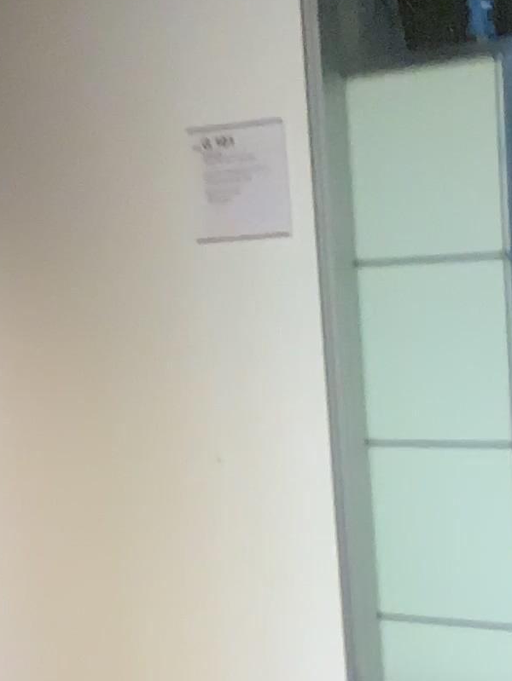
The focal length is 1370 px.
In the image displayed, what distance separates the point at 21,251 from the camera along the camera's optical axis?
288 cm

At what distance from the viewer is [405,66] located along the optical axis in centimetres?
262

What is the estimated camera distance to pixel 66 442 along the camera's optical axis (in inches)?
113

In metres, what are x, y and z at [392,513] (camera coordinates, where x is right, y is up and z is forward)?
(0.27, -0.34, 2.64)

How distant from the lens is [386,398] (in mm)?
2620

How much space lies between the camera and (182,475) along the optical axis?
8.98 feet

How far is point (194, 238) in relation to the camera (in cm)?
266

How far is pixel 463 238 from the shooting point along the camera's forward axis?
249 cm

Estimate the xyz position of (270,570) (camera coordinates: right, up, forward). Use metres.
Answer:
(0.03, -0.45, 2.65)

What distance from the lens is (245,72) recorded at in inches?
101

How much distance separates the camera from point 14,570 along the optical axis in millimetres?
2992
